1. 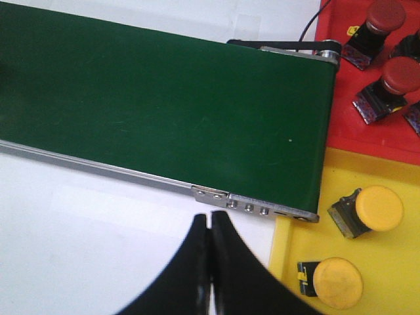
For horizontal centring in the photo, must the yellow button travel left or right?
left
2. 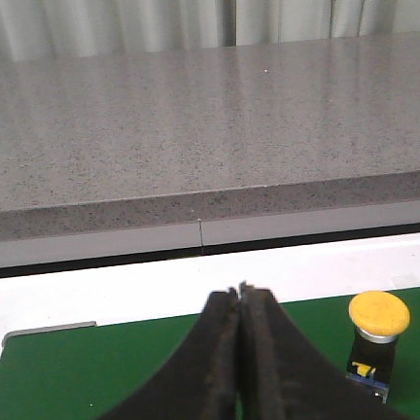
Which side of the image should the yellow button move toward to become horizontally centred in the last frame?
left
